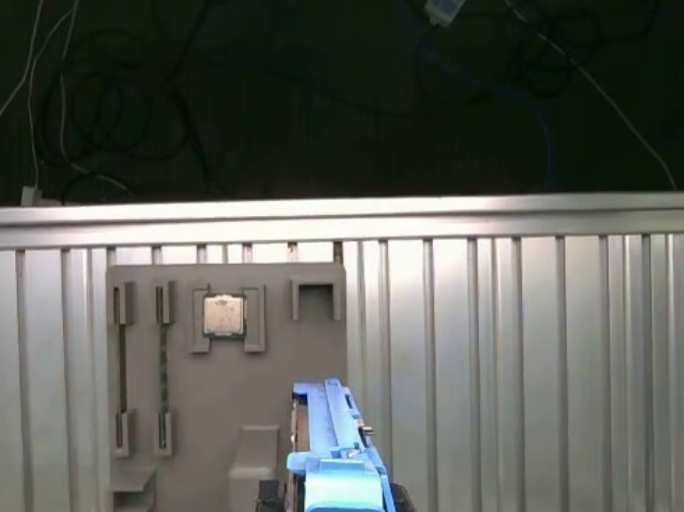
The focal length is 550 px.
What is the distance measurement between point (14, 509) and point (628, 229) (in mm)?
598

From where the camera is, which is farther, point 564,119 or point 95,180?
point 564,119

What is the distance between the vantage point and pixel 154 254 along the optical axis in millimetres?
473

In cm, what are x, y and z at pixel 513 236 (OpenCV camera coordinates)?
(15.0, -1.7, 50.1)

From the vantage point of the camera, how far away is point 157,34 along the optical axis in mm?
1302

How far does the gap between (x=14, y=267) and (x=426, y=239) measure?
0.361 m

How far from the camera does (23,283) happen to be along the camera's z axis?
18.15 inches

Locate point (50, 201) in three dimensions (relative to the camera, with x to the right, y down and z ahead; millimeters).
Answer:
(-636, -119, 1170)

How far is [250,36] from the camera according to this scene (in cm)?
131.7

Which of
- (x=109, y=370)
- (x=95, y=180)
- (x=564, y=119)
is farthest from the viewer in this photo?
(x=564, y=119)

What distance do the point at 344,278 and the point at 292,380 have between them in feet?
0.322

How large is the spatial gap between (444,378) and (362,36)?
1.059m

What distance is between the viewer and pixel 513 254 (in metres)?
0.501

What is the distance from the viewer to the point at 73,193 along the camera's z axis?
1.272 m

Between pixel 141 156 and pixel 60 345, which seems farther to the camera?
pixel 141 156

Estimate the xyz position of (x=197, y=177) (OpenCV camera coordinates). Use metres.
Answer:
(-0.342, -0.183, 1.297)

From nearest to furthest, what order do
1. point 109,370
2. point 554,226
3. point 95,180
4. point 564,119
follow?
point 109,370 → point 554,226 → point 95,180 → point 564,119

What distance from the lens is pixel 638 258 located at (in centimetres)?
51.0

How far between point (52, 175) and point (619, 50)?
138.7cm

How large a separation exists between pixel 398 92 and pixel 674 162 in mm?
699

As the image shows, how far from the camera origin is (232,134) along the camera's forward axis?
1.307 m

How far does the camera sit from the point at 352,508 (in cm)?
11.8

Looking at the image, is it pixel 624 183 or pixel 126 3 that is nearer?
pixel 126 3
